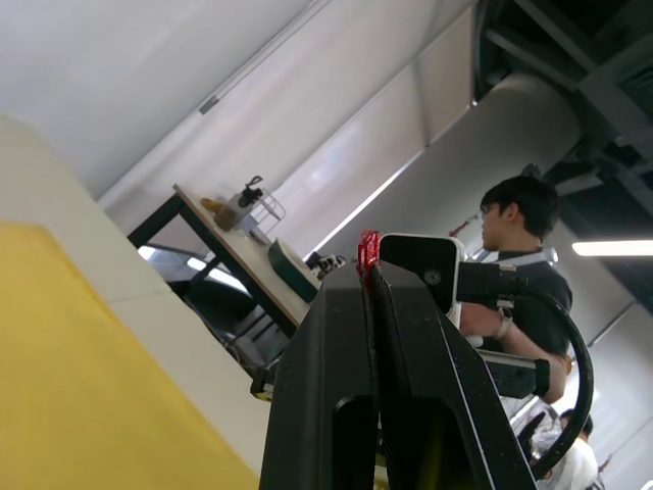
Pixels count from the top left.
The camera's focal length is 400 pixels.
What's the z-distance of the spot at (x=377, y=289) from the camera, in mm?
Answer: 84 mm.
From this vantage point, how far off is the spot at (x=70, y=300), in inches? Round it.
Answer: 16 in.
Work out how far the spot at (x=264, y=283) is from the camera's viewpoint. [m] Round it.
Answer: 1.25 m.
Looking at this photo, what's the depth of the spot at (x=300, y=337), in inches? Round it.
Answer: 3 in.
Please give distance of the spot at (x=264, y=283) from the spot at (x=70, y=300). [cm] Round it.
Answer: 84 cm.
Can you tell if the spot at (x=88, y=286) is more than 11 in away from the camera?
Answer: Yes.
